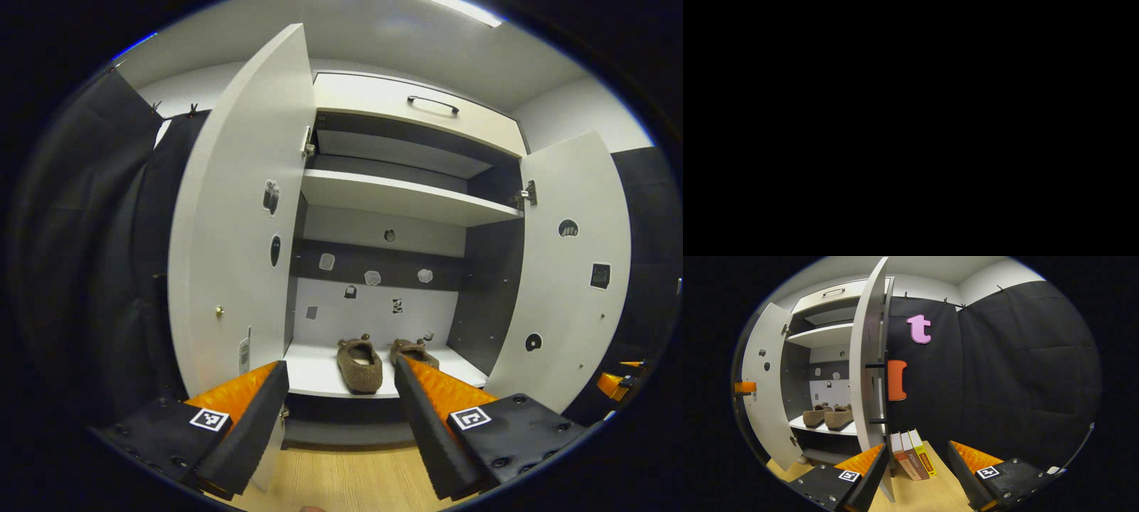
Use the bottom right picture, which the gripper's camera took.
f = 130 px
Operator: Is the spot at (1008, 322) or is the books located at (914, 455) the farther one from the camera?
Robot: spot at (1008, 322)
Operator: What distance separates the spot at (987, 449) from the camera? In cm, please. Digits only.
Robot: 76.1
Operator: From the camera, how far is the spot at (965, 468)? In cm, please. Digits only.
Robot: 7.8
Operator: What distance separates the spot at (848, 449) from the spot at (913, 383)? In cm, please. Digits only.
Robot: 67.9
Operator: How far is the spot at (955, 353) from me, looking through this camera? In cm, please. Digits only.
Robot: 98.2
